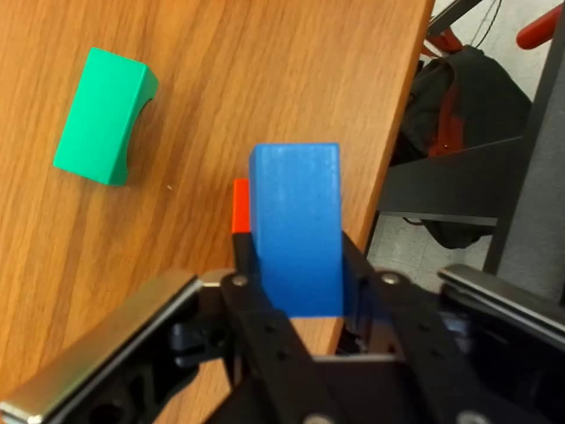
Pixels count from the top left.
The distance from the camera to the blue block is 154 mm.
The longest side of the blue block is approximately 62 mm.
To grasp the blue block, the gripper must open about 32 mm.
